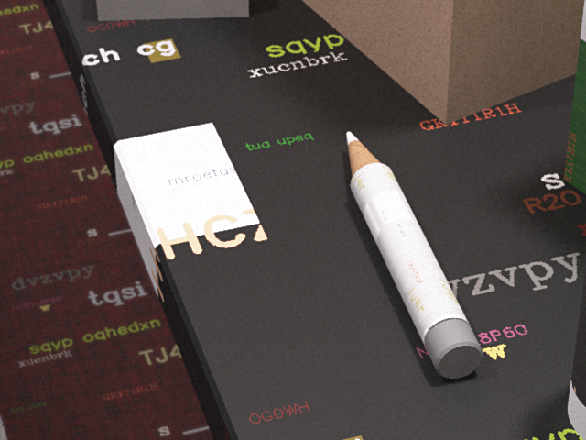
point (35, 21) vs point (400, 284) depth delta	139 cm
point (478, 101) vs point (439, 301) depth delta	12 cm
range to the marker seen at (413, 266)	68 cm
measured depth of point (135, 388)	161 cm
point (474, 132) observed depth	77 cm
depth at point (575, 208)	73 cm
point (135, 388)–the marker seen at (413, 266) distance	96 cm
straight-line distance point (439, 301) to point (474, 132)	13 cm
